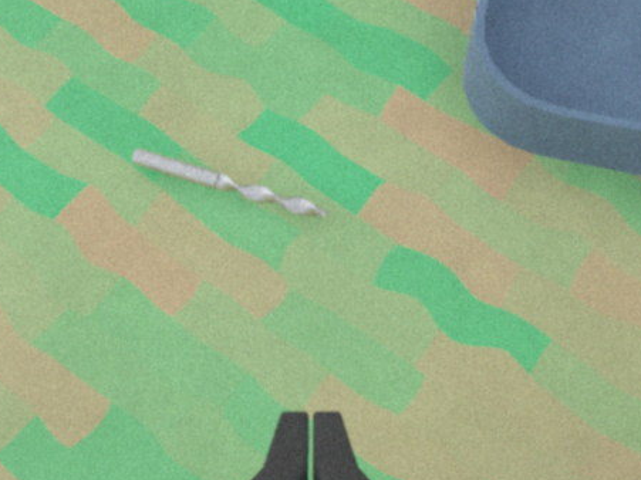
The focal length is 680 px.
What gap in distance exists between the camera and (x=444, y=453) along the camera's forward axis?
210mm

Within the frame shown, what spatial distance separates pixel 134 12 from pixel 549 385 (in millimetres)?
210

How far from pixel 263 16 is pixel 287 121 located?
4.8 cm

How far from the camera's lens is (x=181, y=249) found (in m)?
0.24

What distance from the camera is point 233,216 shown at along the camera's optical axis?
24.1cm

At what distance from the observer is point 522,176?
240 millimetres

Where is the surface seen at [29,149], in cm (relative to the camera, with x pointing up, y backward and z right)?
(3.4, -25.4, -10.9)

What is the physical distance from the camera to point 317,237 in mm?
236

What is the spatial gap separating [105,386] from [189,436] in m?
0.03

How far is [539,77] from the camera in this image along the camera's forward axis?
0.25 metres

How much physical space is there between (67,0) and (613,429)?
0.26m

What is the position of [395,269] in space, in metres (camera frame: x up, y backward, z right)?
(-0.010, -0.231, 0.026)

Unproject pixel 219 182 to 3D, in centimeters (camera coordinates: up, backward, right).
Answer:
(2.0, -24.1, -3.6)

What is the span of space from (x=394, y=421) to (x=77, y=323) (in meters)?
0.11

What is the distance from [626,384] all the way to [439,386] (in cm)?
5.9

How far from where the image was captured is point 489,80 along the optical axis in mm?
226

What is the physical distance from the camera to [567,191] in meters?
0.24

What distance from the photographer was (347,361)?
8.72 inches
